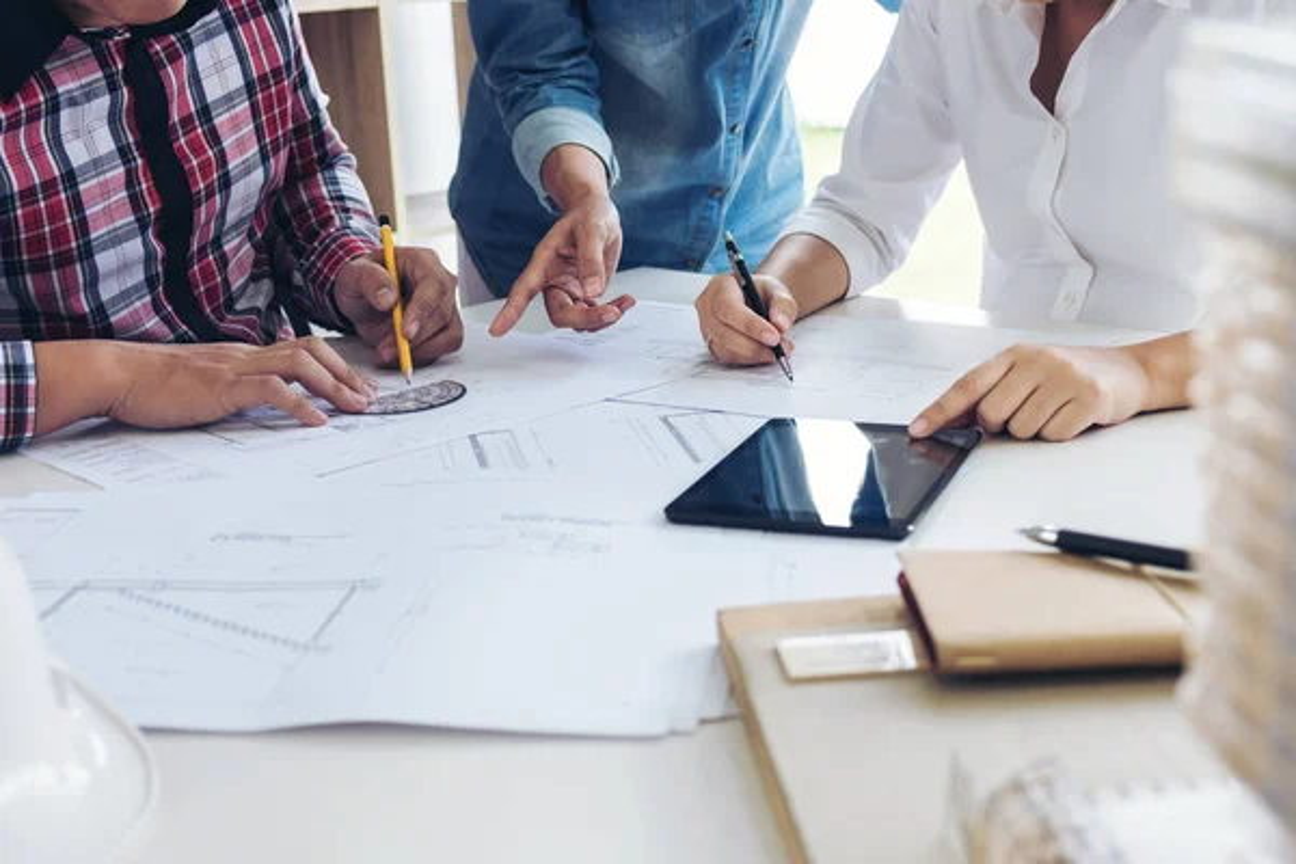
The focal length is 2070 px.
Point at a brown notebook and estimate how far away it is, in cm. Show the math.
Position in the image: (1044, 612)
Endpoints: (906, 599), (1186, 621)
Size in the image = √((1186 - 906)² + (621 - 599)²) = 281 px
Real size ≈ 16.3 cm
Depth = focal length × real size / size in the image = 2070 × 16.3 / 281 = 120.1 cm
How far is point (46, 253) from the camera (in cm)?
183.1
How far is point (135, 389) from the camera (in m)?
1.674
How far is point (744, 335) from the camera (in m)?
1.794
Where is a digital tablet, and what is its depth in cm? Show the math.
Position in the image: (826, 480)
Endpoints: (666, 508), (979, 441)
Size in the image = √((979 - 666)² + (508 - 441)²) = 320 px
Real size ≈ 23.0 cm
Depth = focal length × real size / size in the image = 2070 × 23.0 / 320 = 148.8 cm
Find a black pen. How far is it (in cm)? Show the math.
Position in the image: (1111, 547)
Endpoints: (1022, 532), (1191, 562)
Size in the image = √((1191 - 1022)² + (562 - 532)²) = 172 px
Real size ≈ 10.4 cm
Depth = focal length × real size / size in the image = 2070 × 10.4 / 172 = 125.2 cm
